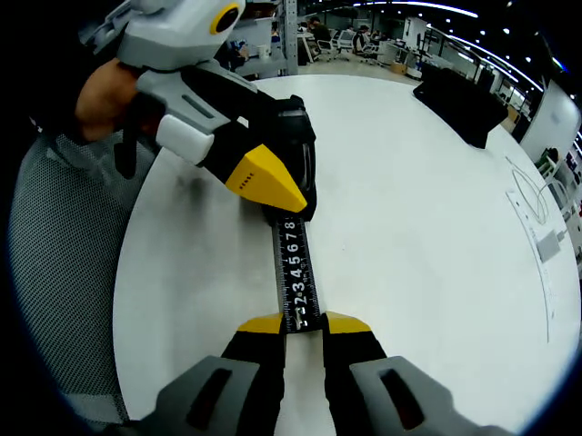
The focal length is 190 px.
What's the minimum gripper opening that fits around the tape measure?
around 0.9 inches

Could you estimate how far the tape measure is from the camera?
around 4.7 inches

